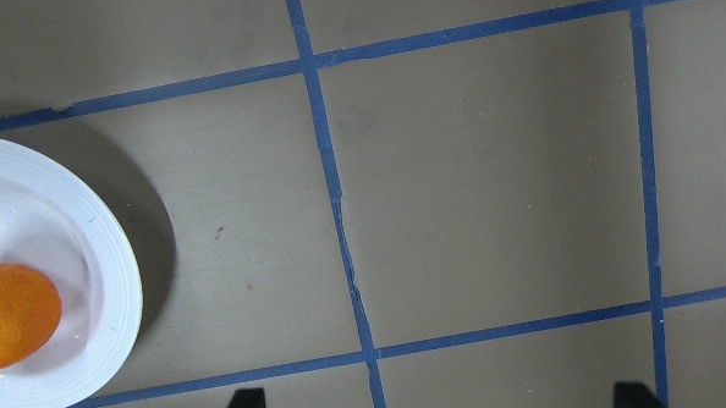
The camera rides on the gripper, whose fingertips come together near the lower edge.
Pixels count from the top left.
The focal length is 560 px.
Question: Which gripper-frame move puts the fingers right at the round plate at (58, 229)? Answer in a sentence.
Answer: The fingertips need to go 267 mm left, 6 mm up and 269 mm forward.

